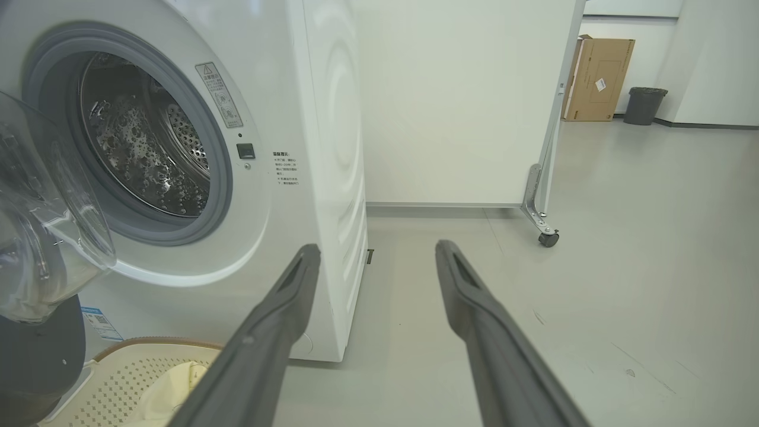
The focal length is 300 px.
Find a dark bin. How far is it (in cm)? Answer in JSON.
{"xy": [643, 104], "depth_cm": 245.0}
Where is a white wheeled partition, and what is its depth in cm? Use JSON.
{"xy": [545, 178], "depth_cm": 102.3}
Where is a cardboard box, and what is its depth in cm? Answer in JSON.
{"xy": [596, 77], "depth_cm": 242.7}
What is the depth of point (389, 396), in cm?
54.0
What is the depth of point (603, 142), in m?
1.988
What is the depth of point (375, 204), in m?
1.086
